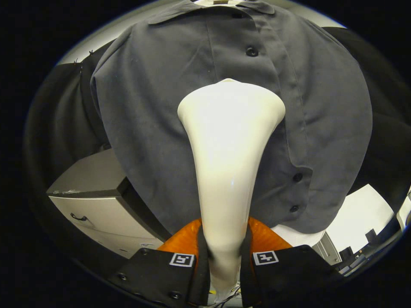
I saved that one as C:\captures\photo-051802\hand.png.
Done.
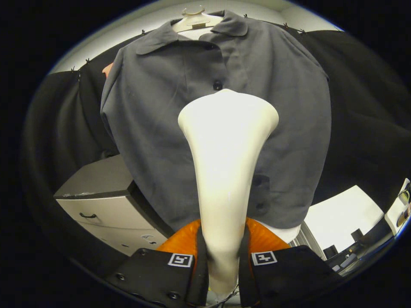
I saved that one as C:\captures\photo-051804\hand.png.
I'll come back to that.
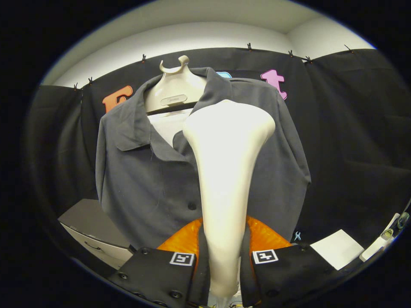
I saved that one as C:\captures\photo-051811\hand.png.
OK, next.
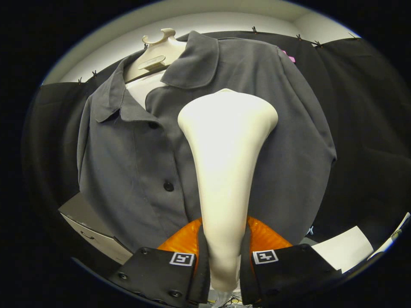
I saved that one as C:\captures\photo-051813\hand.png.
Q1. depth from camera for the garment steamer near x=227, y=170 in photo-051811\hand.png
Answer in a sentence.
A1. The camera is separated from the garment steamer near x=227, y=170 in photo-051811\hand.png by 9.7 cm.

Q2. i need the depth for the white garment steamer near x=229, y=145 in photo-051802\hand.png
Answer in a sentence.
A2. The distance between the lens and the white garment steamer near x=229, y=145 in photo-051802\hand.png is 9.2 cm.

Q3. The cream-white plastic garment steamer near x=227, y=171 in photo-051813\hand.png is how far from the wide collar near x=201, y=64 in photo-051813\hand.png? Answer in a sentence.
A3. The real-world distance between the wide collar near x=201, y=64 in photo-051813\hand.png and the cream-white plastic garment steamer near x=227, y=171 in photo-051813\hand.png is approximately 15.8 cm.

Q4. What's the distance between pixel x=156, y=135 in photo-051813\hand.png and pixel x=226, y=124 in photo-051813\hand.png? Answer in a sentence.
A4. Pixel x=156, y=135 in photo-051813\hand.png and pixel x=226, y=124 in photo-051813\hand.png are 10.9 cm apart.

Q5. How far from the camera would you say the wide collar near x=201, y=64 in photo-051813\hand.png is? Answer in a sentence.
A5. The wide collar near x=201, y=64 in photo-051813\hand.png lies at roughly 14.7 cm from the camera.

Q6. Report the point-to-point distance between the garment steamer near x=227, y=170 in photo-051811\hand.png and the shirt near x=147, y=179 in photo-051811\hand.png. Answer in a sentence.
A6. As the crow flies, the garment steamer near x=227, y=170 in photo-051811\hand.png to the shirt near x=147, y=179 in photo-051811\hand.png is 20.4 cm.

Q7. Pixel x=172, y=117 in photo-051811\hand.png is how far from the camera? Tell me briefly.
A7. The depth of pixel x=172, y=117 in photo-051811\hand.png is 24.5 cm.

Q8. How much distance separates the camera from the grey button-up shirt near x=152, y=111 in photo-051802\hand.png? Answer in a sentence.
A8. Along the camera's viewing axis, the grey button-up shirt near x=152, y=111 in photo-051802\hand.png is 16.1 cm out.

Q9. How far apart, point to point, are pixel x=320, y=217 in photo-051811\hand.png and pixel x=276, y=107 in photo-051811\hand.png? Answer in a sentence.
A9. From pixel x=320, y=217 in photo-051811\hand.png to pixel x=276, y=107 in photo-051811\hand.png it is 132.5 cm.

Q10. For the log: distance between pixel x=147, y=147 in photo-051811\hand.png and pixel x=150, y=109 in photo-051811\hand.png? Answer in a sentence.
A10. A straight line from pixel x=147, y=147 in photo-051811\hand.png to pixel x=150, y=109 in photo-051811\hand.png would be 8.5 cm long.

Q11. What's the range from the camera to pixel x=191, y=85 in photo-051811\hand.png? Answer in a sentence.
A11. Pixel x=191, y=85 in photo-051811\hand.png has a depth from the camera of 24.4 cm.

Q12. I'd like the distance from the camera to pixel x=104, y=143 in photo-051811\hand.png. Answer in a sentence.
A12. From the lens, pixel x=104, y=143 in photo-051811\hand.png is about 25.7 cm away.

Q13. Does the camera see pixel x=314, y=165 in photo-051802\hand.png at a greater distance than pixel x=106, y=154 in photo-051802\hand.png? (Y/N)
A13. N

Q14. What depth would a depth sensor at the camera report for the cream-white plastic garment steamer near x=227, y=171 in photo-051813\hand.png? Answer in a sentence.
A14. Along the camera's viewing axis, the cream-white plastic garment steamer near x=227, y=171 in photo-051813\hand.png is 9.7 cm out.

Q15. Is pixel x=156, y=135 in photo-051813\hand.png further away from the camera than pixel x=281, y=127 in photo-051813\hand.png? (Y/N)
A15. Y

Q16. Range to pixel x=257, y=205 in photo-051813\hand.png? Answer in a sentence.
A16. The camera sees pixel x=257, y=205 in photo-051813\hand.png at a depth of 17.2 cm.

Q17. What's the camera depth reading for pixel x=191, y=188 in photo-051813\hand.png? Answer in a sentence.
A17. The estimated depth of pixel x=191, y=188 in photo-051813\hand.png from the camera is 18.1 cm.

